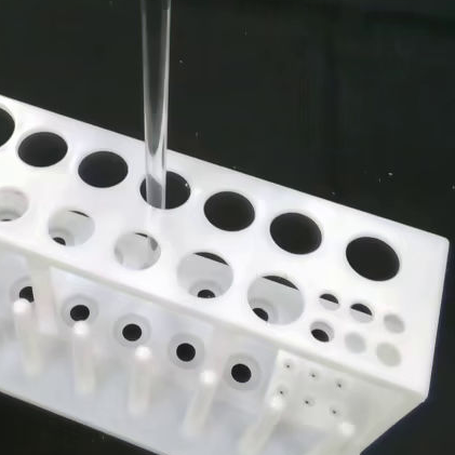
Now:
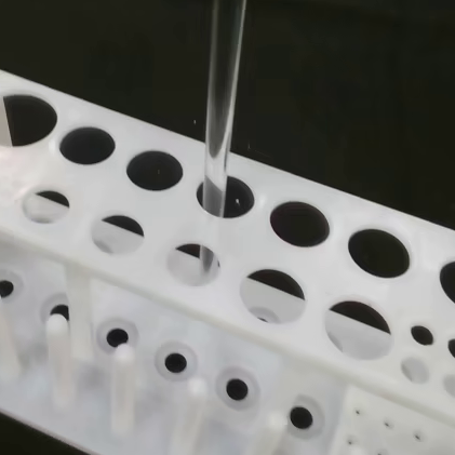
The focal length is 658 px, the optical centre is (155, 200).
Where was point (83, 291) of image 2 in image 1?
[45, 276]
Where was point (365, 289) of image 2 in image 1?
[283, 265]
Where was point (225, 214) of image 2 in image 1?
[166, 205]
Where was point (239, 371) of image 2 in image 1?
[188, 336]
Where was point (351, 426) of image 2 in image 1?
[282, 378]
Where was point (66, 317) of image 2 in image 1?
[30, 299]
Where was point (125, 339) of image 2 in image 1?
[87, 314]
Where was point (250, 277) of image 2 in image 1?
[197, 252]
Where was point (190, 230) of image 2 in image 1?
[135, 221]
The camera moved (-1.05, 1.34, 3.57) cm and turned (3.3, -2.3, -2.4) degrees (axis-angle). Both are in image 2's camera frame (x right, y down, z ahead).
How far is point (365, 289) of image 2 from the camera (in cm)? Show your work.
In image 1: (283, 265)
Lens distortion: small
With the camera's turn undone = (283, 265) rotated by (-3.3, 2.3, 2.4) degrees = (308, 310)
Shift in x = 308 - 365 = -57 px
Pixels from centre = 308 - 155 = 153 px
Depth = (focal length * move right - pixels from centre * move ahead) / shift = (658 * (-1.05) - 153 * 3.57) / (-57) = (-690.9 - 546.21) / (-57) = -1237.11 / (-57) = 21.7 cm
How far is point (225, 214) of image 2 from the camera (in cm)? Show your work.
In image 1: (166, 205)
Lens distortion: small
With the camera's turn undone = (166, 205) rotated by (-3.3, 2.3, 2.4) degrees = (191, 244)
Shift in x = 191 - 225 = -34 px
Pixels from centre = 191 - 155 = 36 px
Depth = (focal length * move right - pixels from centre * move ahead) / shift = (658 * (-1.05) - 36 * 3.57) / (-34) = (-690.9 - 128.52) / (-34) = -819.42 / (-34) = 24.1 cm
